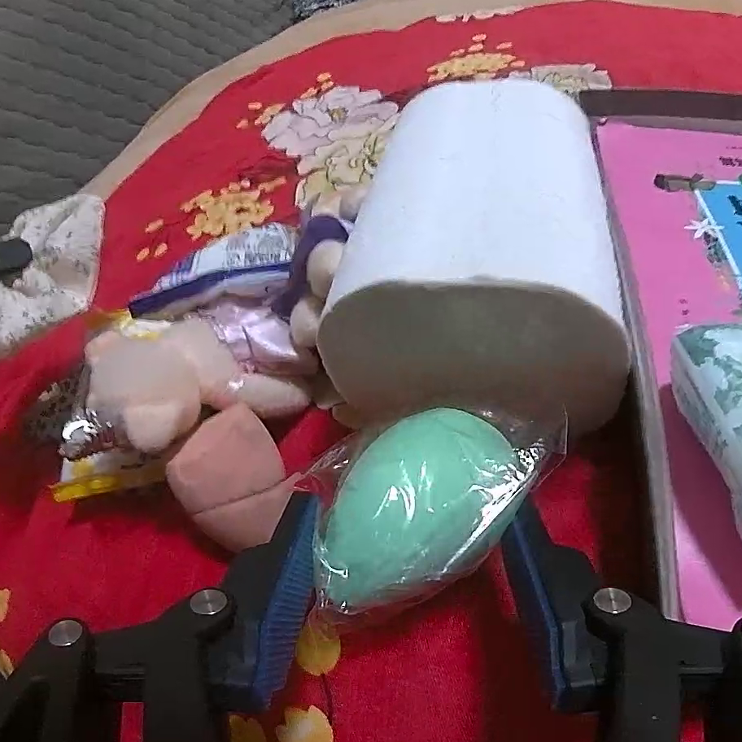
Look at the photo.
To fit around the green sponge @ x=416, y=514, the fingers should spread 3.8 centimetres.
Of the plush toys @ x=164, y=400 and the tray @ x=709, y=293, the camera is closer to the plush toys.
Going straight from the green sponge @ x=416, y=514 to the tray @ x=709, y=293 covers 15.2 centimetres.
